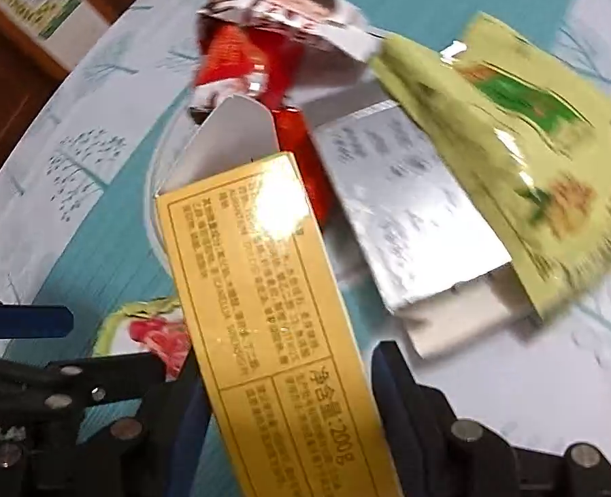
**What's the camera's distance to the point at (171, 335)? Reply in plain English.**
Looks like 7.3 inches.

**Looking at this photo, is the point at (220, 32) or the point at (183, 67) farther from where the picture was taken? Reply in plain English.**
That's the point at (183, 67).

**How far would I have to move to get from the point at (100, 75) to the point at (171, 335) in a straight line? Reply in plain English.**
Somewhere around 13.1 inches.

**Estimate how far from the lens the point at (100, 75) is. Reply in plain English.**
The depth is 14.8 inches.

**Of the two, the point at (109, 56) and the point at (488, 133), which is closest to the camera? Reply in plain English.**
Going with the point at (488, 133).

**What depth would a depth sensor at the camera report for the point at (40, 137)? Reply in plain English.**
Depth: 15.0 inches.

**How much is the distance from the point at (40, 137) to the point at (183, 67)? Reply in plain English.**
Close to 8.1 inches.

